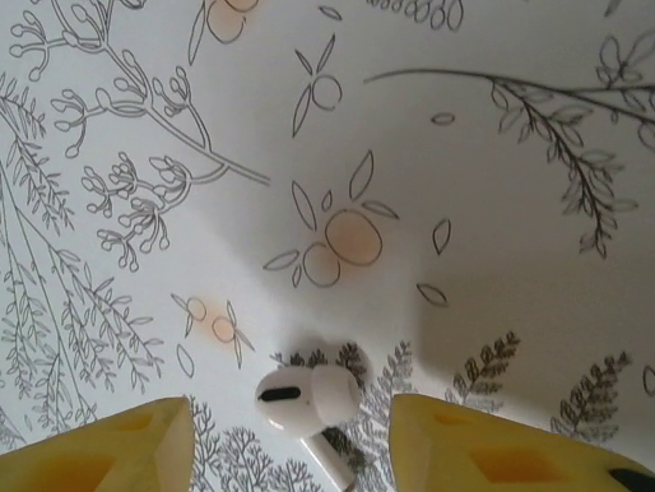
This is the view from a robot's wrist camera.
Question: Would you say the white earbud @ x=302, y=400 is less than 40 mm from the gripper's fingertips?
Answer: Yes

